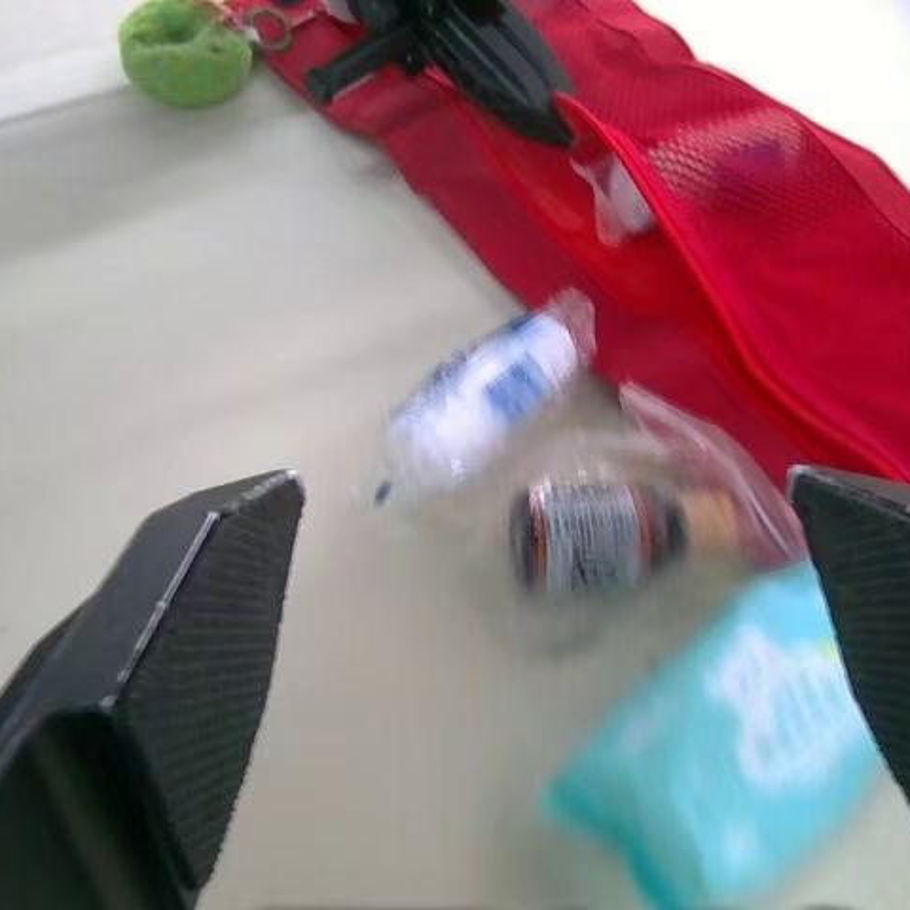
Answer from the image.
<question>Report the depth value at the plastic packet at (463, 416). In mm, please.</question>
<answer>220 millimetres.</answer>
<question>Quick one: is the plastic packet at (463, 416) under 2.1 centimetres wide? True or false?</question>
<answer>False.</answer>
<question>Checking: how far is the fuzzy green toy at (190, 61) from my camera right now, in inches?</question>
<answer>12.7 inches.</answer>
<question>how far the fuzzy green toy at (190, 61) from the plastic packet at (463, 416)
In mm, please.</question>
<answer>228 millimetres.</answer>
